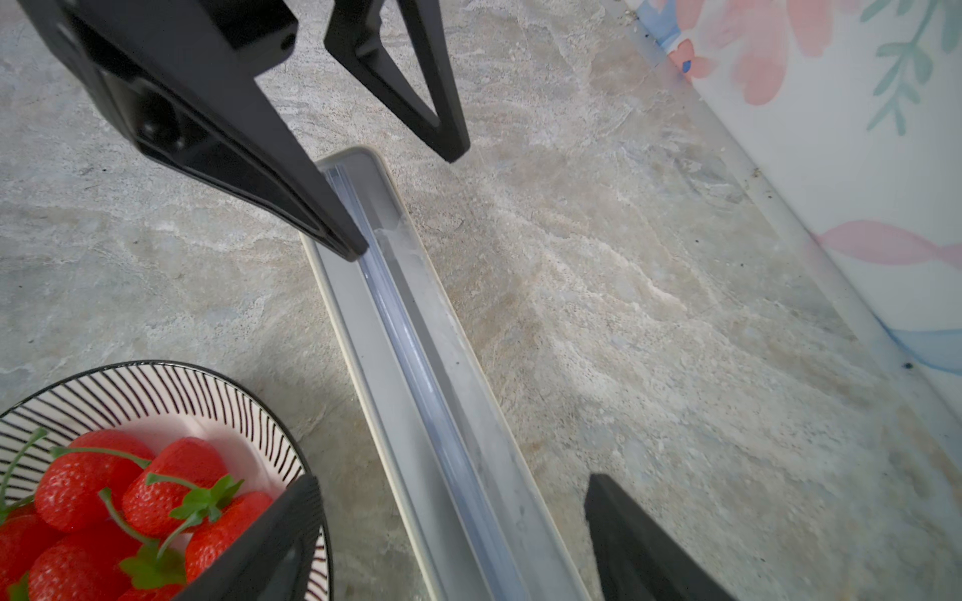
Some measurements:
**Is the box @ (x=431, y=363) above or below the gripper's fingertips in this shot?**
Above

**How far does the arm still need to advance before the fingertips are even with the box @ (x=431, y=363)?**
0.051 m

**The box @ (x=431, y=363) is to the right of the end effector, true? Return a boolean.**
False

